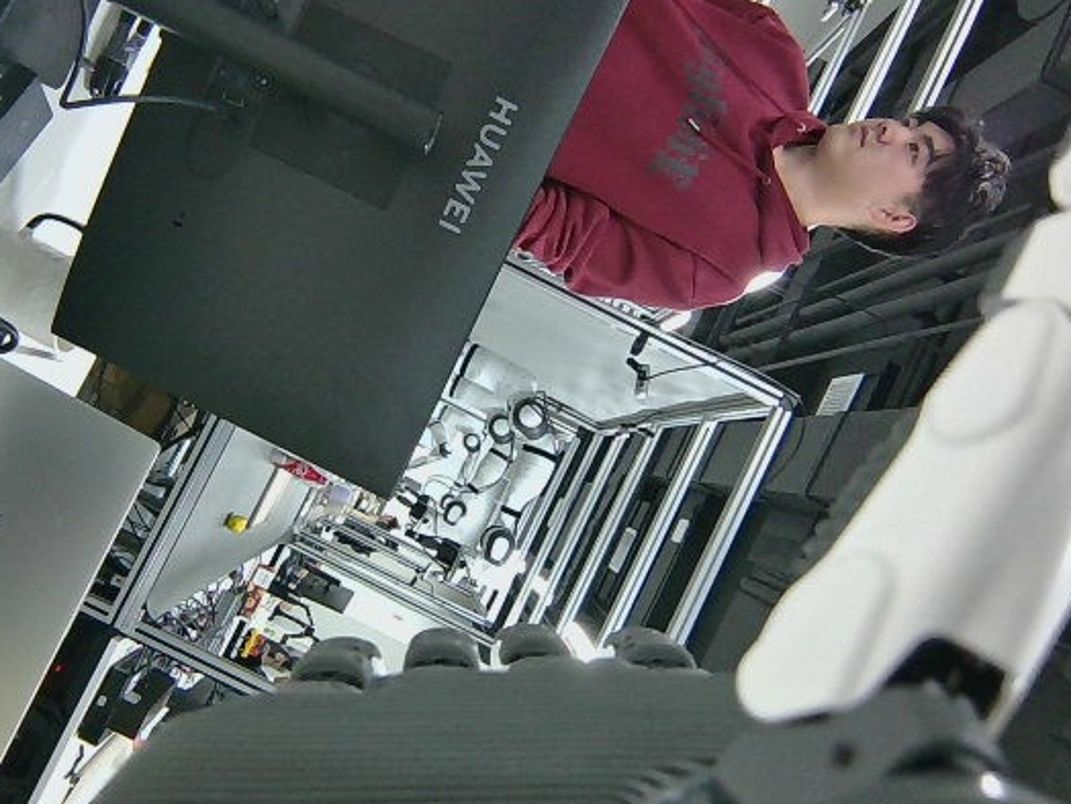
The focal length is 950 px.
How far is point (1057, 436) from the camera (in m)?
0.140
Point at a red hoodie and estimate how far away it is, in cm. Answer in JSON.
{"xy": [659, 209], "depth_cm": 143.5}
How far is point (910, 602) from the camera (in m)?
0.105
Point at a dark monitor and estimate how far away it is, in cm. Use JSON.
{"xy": [287, 269], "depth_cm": 74.3}
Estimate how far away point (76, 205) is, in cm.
95.7
